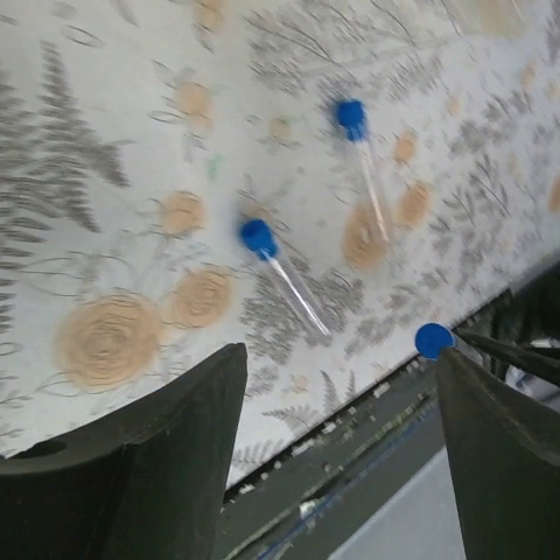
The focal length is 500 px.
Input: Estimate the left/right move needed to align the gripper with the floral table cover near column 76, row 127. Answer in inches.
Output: Around 3.4 inches left.
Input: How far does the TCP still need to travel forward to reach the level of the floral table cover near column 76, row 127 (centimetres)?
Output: Around 6.3 centimetres to go.
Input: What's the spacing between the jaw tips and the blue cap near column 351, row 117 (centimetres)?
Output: The blue cap near column 351, row 117 is 13.1 centimetres away.
